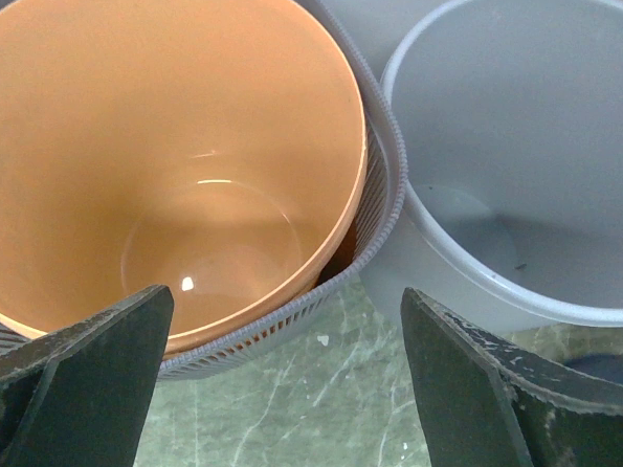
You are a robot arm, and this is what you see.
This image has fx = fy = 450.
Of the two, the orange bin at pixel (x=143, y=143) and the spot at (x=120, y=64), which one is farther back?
The orange bin at pixel (x=143, y=143)
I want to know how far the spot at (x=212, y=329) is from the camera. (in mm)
About 198 millimeters
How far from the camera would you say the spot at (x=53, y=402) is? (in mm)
About 79 millimeters
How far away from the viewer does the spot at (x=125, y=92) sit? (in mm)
About 350 millimeters
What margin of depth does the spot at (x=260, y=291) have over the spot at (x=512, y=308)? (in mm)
About 193 millimeters
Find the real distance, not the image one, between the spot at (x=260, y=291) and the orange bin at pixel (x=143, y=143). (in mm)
About 183 millimeters
